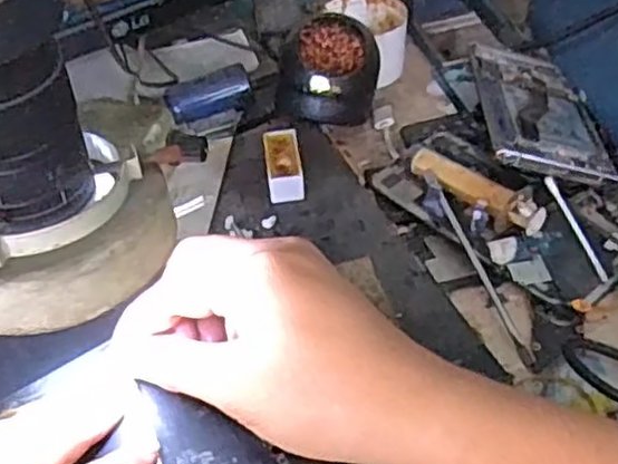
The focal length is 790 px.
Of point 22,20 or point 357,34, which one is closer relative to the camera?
point 22,20

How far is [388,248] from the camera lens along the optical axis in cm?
44.3

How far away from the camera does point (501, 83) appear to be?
1.784ft

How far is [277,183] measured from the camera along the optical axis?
471 millimetres

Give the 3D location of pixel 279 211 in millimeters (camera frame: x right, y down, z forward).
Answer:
(-18, -12, 470)

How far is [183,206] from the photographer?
47.5 cm

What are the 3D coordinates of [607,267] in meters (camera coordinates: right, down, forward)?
(0.162, 0.019, 0.435)

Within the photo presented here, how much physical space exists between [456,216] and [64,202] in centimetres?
25.3

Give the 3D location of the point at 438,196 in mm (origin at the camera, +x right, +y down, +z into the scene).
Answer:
(77, -21, 468)

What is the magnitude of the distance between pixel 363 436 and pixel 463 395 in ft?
0.13

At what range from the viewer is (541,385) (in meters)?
0.40

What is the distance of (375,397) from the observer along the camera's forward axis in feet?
0.96

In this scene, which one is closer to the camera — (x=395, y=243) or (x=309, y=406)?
(x=309, y=406)

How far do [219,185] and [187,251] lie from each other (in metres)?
0.14

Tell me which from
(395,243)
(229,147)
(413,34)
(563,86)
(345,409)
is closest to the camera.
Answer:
(345,409)

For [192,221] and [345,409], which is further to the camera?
[192,221]

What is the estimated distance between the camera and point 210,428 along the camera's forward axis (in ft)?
1.13

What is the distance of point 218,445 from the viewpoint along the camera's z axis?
0.34 m

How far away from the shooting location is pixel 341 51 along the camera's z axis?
530 mm

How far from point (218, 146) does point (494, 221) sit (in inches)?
7.02

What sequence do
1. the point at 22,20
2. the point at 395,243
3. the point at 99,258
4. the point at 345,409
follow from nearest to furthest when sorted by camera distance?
the point at 22,20, the point at 99,258, the point at 345,409, the point at 395,243

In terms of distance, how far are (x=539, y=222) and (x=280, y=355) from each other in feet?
0.67

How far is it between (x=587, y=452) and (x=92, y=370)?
22.2cm
